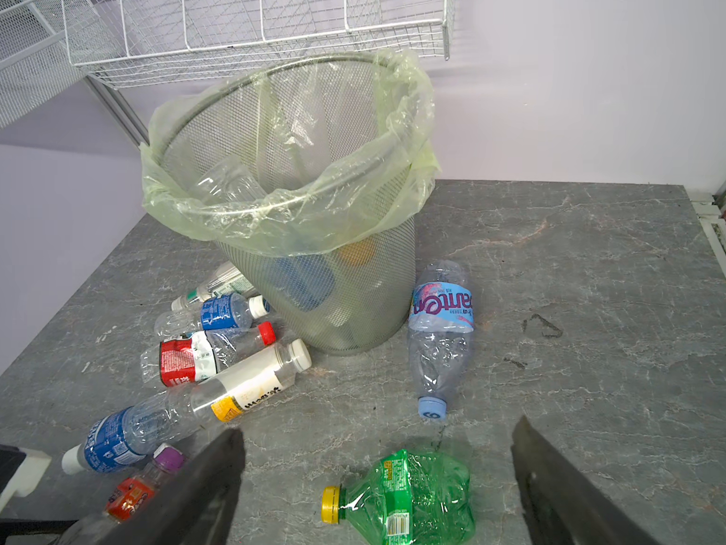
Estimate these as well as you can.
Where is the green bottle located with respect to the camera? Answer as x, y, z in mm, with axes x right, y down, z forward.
28, 226, 317

